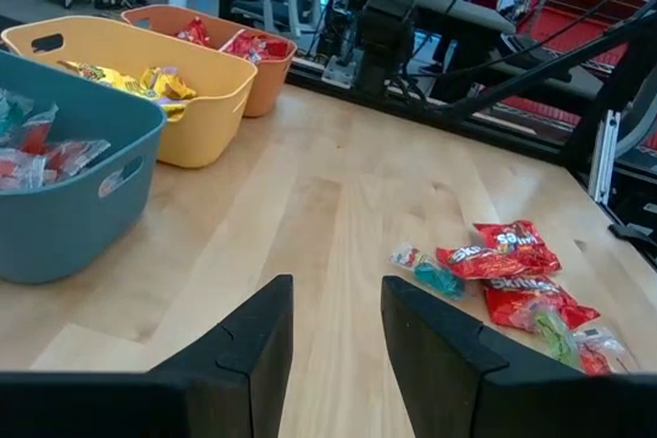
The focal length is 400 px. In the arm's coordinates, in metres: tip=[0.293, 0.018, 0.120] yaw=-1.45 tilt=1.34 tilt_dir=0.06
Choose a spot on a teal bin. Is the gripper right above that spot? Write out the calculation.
Teal bin: at (50, 208)
Spot straight below the gripper: below the picture
Offset right in the picture ≈ -0.131 m
Offset up in the picture ≈ 0.088 m
Picture right, in the arm's axes = (cos(yaw), sin(yaw)) = (cos(-1.45), sin(-1.45)) = (0.121, -0.993)
Picture up, in the arm's axes = (-sin(yaw), cos(yaw)) = (0.993, 0.121)
Move = offset right * picture right + offset up * picture up = -0.131 * (0.121, -0.993) + 0.088 * (0.993, 0.121) = (0.072, 0.141) m
Target = tip + move = (0.293, 0.018) + (0.072, 0.141) = (0.365, 0.159) m
Length of the move = sqrt(0.072^2 + 0.141^2) = 0.158 m
Lined up (within 0.02 m)? 0.158 >= 0.02, so no
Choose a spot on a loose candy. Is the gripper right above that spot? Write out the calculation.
Loose candy: at (514, 286)
Spot straight below the gripper: below the picture
Offset right in the picture ≈ 0.192 m
Offset up in the picture ≈ 0.163 m
Picture right, in the arm's axes = (cos(yaw), sin(yaw)) = (cos(-1.45), sin(-1.45)) = (0.121, -0.993)
Picture up, in the arm's axes = (-sin(yaw), cos(yaw)) = (0.993, 0.121)
Move = offset right * picture right + offset up * picture up = 0.192 * (0.121, -0.993) + 0.163 * (0.993, 0.121) = (0.185, -0.171) m
Target = tip + move = (0.293, 0.018) + (0.185, -0.171) = (0.478, -0.153) m
Length of the move = sqrt(0.185^2 + (-0.171)^2) = 0.252 m
Lined up (within 0.02 m)? 0.252 >= 0.02, so no
